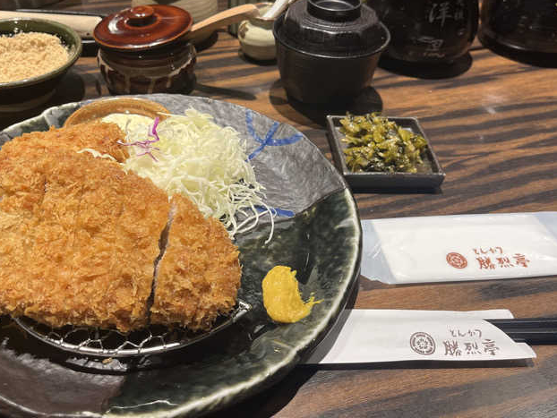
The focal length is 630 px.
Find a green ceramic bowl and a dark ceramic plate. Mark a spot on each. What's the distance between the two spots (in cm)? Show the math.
Green ceramic bowl: at (7, 89), depth ≈ 48.6 cm
Dark ceramic plate: at (383, 178), depth ≈ 46.0 cm
Difference in the image plane ≈ 29.3 cm
Depth difference = 48.6 - 46.0 = 2.6 cm
Total distance = √(difference in the image plane² + depth difference²) = √(29.3² + 2.6²) = 29.4 cm
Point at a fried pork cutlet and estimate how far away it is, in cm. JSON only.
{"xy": [81, 242], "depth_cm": 36.8}
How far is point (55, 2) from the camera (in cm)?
71.2
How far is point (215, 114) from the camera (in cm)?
51.9
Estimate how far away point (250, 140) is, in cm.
50.1
